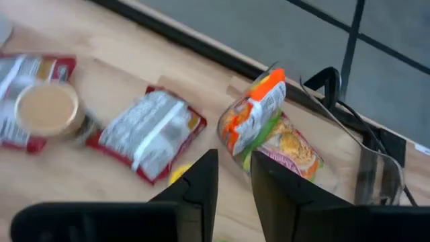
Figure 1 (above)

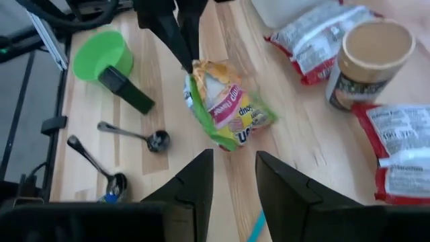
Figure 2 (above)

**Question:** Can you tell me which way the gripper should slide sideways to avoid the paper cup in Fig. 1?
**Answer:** right

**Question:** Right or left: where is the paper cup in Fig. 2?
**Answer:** right

